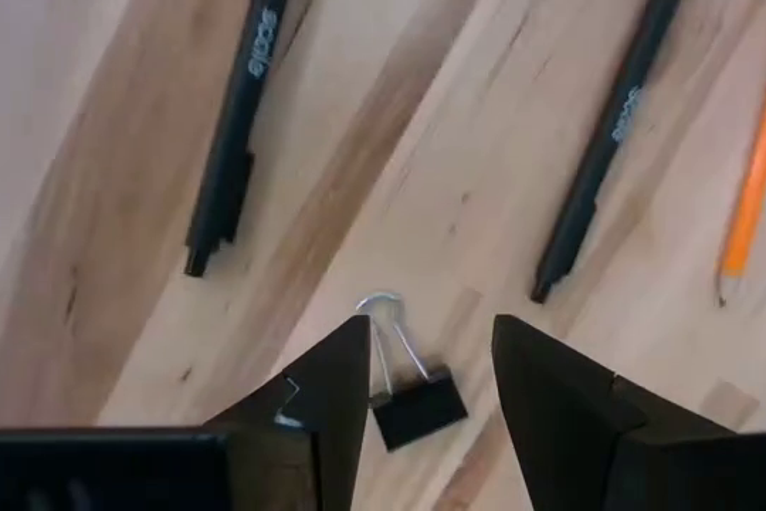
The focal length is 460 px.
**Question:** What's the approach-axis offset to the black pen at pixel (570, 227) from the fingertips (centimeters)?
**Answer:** 6.4 cm

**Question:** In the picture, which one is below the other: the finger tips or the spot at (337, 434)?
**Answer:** the spot at (337, 434)

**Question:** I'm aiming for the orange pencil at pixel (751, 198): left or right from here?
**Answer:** right

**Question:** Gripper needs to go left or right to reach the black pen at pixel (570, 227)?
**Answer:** right

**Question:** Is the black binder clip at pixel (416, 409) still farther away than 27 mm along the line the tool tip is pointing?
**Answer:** yes

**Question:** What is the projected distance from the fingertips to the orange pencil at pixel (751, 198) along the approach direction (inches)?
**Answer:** 3.4 in

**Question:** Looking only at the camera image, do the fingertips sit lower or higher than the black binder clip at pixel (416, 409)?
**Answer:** higher

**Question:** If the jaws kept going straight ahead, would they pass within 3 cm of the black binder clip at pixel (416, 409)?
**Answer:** no

